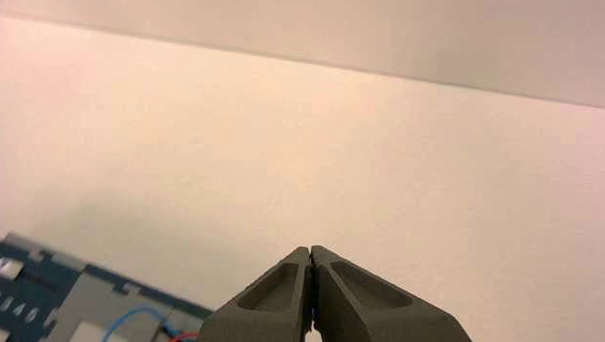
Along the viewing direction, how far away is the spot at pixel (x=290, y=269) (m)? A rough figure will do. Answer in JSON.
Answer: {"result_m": 0.12}
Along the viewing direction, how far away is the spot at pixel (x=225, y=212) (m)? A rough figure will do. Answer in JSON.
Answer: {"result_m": 0.49}
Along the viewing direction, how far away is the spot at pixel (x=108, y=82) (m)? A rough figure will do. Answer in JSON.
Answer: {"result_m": 0.63}
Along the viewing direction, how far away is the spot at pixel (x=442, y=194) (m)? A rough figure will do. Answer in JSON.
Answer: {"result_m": 0.49}
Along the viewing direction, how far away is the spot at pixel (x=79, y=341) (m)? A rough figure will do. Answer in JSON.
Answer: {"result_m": 0.34}
